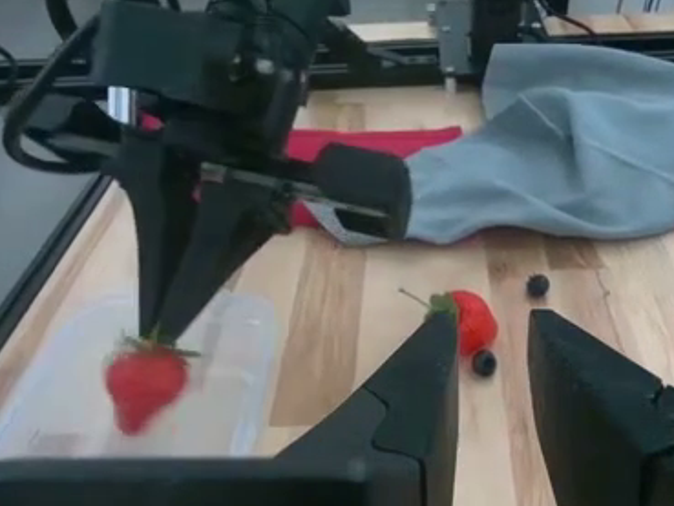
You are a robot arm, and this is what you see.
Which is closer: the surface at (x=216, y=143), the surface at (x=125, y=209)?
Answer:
The surface at (x=216, y=143).
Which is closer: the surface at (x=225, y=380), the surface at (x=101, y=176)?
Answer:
The surface at (x=225, y=380).
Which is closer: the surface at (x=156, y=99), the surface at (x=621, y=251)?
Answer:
The surface at (x=156, y=99).
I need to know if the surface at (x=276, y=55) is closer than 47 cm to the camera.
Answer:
Yes.
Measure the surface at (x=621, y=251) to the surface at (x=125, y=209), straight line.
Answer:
~39.9 cm.
